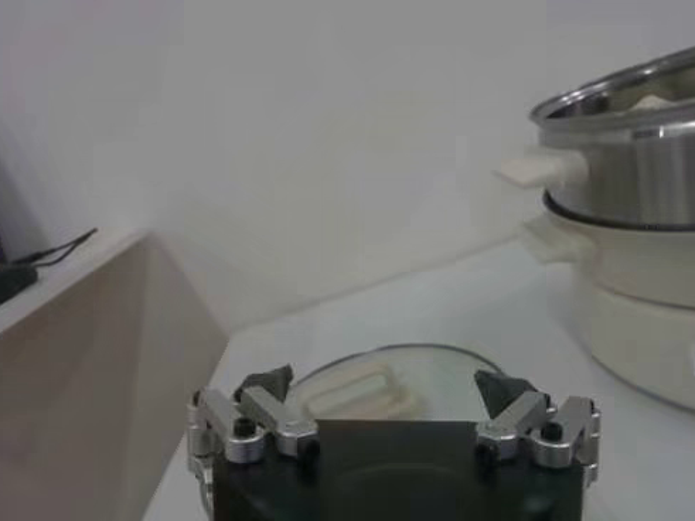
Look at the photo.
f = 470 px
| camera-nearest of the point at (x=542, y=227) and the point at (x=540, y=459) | The point at (x=540, y=459) |
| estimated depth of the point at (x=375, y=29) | 60 cm |
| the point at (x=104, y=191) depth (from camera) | 68 cm |
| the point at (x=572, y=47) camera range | 61 cm |
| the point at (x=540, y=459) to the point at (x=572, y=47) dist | 63 cm |
